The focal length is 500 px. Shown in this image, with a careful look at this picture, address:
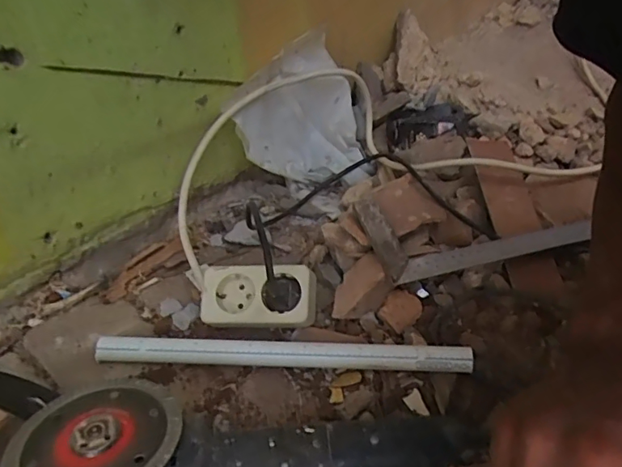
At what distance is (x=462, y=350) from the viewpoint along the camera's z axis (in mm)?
439

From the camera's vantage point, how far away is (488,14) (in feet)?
3.30

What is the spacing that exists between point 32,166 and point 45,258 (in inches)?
3.93

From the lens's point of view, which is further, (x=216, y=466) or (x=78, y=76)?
(x=78, y=76)

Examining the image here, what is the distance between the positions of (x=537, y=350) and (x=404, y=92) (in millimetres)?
440

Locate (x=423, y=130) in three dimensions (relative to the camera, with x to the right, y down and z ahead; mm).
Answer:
(158, -143, 690)

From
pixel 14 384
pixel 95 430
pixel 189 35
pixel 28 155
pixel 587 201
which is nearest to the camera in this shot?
pixel 95 430

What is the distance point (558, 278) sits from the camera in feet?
1.77

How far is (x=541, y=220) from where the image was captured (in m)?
0.58

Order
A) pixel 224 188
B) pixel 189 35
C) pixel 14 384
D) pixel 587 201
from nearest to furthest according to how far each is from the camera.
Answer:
pixel 14 384
pixel 189 35
pixel 587 201
pixel 224 188

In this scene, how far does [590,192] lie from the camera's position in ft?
2.00

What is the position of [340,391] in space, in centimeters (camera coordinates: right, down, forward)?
(2.7, 14.0, 44.5)

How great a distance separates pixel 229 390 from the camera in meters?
0.46

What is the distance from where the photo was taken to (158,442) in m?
0.32

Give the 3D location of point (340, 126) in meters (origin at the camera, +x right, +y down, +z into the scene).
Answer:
(0.041, -0.145, 0.684)

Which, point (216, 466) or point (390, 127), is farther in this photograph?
point (390, 127)

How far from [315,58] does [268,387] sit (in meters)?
0.43

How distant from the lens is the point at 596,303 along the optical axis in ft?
0.87

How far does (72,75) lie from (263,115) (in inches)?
9.14

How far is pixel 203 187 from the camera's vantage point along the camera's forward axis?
2.135 ft

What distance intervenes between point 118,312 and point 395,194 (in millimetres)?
333

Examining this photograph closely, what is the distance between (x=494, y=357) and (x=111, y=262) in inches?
16.56

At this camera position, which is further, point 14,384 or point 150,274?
point 150,274
